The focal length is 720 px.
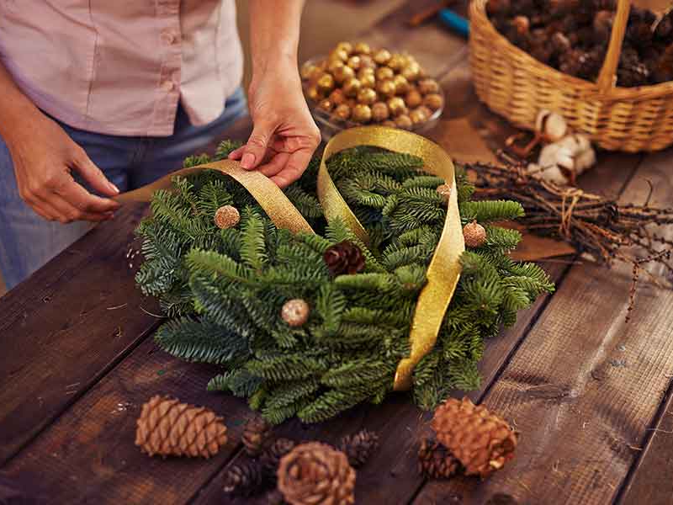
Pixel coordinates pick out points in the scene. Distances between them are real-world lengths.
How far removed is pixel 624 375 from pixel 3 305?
0.80 metres

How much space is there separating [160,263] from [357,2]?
2.44 m

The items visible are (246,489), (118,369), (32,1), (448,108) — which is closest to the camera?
(246,489)

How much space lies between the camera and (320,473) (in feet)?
2.26

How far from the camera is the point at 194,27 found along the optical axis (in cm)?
116

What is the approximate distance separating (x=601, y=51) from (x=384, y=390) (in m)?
0.78

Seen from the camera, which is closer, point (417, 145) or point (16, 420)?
point (16, 420)

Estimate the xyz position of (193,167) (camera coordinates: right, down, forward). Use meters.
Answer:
(-0.18, -0.11, 0.94)

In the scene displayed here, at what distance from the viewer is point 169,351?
853mm

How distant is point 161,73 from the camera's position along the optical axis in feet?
3.81

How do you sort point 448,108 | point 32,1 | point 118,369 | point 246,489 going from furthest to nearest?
point 448,108 > point 32,1 > point 118,369 > point 246,489

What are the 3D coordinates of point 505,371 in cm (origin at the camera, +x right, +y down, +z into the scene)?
(21, 15, 89)

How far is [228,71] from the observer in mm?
1306

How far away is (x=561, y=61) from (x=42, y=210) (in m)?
0.89

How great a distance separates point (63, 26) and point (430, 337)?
0.73 m

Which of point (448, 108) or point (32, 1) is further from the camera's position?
point (448, 108)

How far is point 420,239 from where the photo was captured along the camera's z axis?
2.91ft

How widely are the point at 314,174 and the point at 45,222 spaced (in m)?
0.48

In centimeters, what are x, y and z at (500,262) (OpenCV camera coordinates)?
(20, 1, 90)

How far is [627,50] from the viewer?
124 centimetres

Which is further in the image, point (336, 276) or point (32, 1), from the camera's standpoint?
point (32, 1)

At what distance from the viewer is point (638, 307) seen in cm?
99

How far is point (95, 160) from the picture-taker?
120cm
